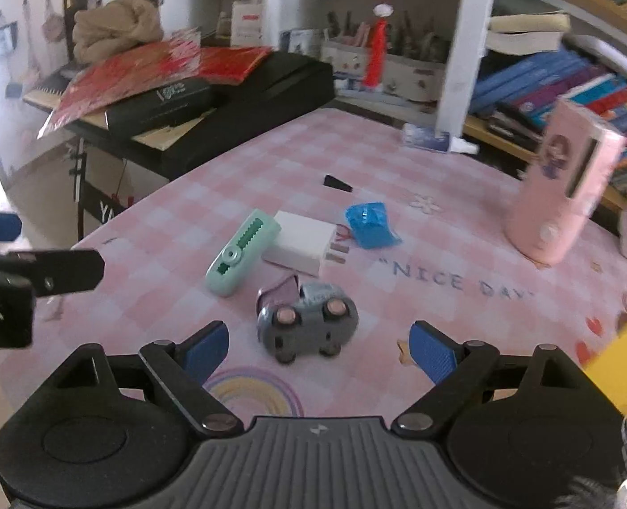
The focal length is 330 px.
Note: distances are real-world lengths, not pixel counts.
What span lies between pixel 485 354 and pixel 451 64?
46.6cm

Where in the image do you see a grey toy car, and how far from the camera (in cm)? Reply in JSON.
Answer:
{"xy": [308, 325], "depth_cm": 18.8}

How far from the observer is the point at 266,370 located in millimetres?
205

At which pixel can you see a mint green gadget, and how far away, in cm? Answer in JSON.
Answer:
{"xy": [241, 254], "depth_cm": 23.8}

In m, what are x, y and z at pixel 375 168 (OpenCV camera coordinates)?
(0.078, -0.108, 0.404)

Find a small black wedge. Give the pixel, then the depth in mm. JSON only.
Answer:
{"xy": [335, 182], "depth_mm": 361}

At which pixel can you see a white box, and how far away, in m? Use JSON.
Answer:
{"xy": [303, 240], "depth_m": 0.259}

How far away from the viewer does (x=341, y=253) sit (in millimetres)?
289

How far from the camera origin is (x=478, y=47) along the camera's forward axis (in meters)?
0.365

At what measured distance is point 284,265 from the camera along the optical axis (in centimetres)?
26.9

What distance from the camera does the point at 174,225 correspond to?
0.298m

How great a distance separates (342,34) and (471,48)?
37.4cm

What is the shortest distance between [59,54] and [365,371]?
257.3 cm

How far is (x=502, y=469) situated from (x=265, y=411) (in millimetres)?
168

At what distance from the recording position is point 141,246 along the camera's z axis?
0.274 m

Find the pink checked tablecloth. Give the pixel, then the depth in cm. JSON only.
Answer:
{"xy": [418, 165], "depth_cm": 42.2}

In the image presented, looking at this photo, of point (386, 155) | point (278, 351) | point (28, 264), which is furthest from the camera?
point (386, 155)

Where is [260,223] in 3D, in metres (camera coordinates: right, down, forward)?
(-0.039, -0.023, 0.245)

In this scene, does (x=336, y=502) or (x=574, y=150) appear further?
(x=574, y=150)

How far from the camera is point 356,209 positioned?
275 mm

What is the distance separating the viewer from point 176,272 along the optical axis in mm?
257

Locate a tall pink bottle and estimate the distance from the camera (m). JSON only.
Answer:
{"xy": [560, 187], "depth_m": 0.248}

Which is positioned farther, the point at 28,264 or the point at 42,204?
the point at 42,204
